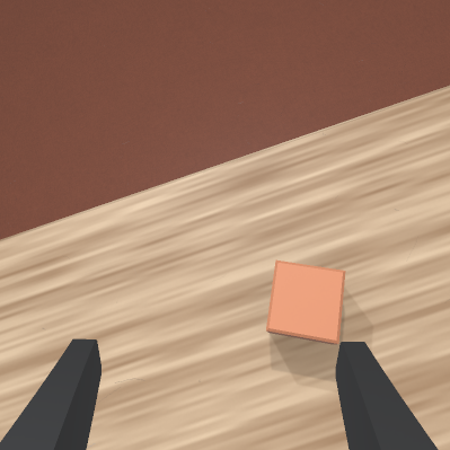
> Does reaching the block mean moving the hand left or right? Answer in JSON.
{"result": "right"}
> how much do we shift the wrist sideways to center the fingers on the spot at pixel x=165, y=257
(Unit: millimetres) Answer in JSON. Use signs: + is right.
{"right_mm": -25}
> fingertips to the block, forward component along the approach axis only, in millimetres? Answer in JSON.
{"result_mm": 39}
